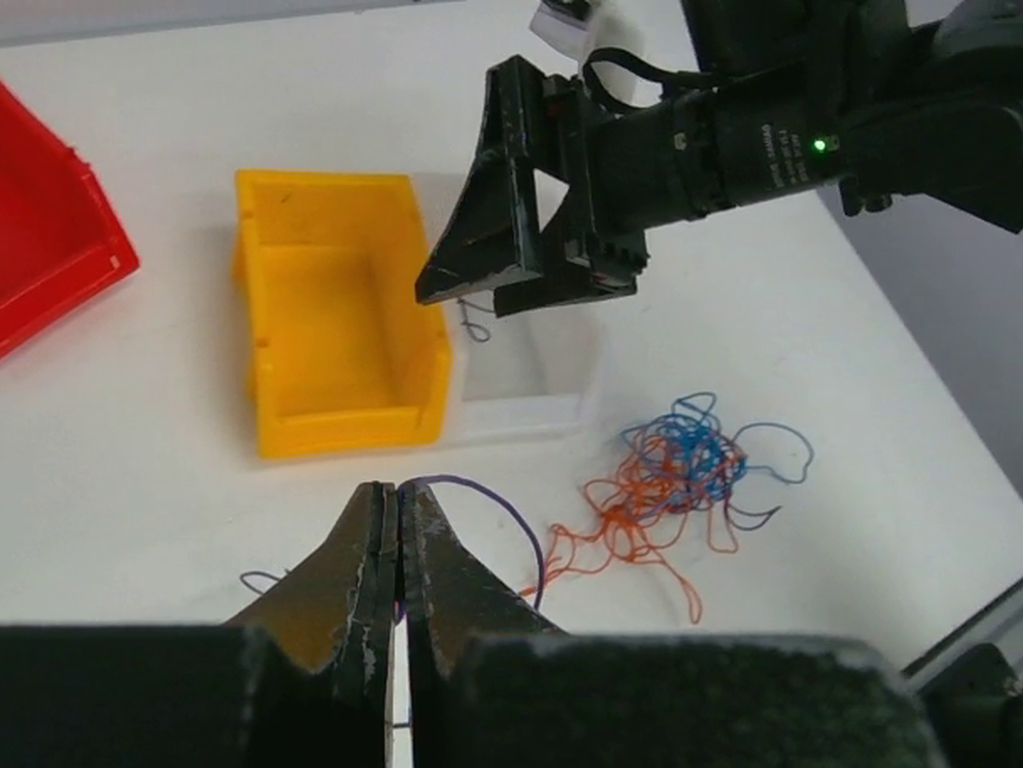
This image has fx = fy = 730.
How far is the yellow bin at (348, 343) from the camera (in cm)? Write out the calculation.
True size: about 18.3 cm
Edge pixels: (321, 173), (361, 447)
Size in the image = sqrt((361 - 321)^2 + (447 - 173)^2) = 277 px
Depth = focal length * true size / size in the image = 730 * 18.3 / 277 = 48.2 cm
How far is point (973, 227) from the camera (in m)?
0.680
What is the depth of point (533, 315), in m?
0.580
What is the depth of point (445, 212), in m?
0.594
